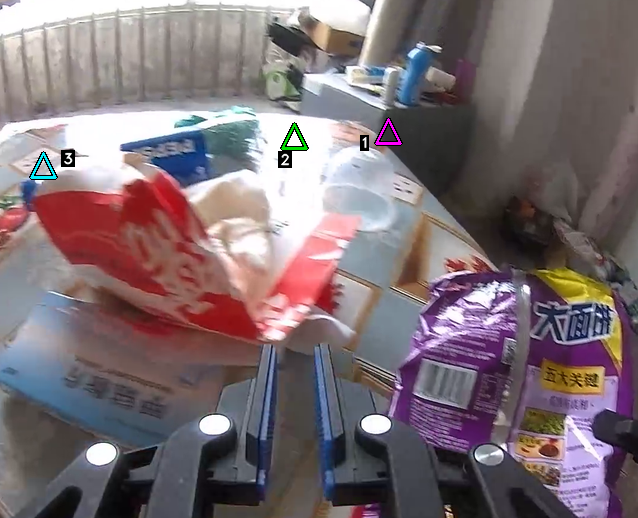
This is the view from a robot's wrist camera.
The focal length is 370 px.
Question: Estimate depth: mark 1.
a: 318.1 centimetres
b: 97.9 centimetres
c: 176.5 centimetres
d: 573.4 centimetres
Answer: b

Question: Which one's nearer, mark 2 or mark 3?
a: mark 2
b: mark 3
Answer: b

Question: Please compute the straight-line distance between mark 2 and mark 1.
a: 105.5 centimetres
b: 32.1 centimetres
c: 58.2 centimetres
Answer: c

